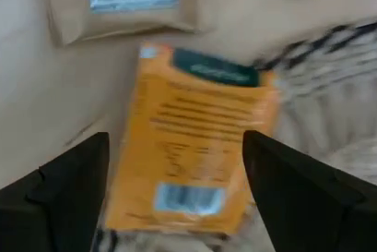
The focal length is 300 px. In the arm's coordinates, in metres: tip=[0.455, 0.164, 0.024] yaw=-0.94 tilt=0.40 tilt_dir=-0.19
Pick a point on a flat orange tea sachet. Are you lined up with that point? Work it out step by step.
Flat orange tea sachet: pixel (195, 142)
Where the gripper would land: (171, 141)
Offset right in the picture ≈ 0.010 m
Offset up in the picture ≈ -0.001 m
Picture right, in the arm's axes = (cos(yaw), sin(yaw)) = (cos(-0.94), sin(-0.94)) = (0.590, -0.808)
Picture up, in the arm's axes = (-sin(yaw), cos(yaw)) = (0.808, 0.590)
Move = offset right * picture right + offset up * picture up = 0.010 * (0.590, -0.808) + (-0.001) * (0.808, 0.590) = (0.005, -0.009) m
Target = tip + move = (0.455, 0.164) + (0.005, -0.009) = (0.460, 0.155) m
Length of the move = sqrt(0.005^2 + (-0.009)^2) = 0.010 m
Lined up (within 0.02 m)? 0.010 < 0.02, so yes
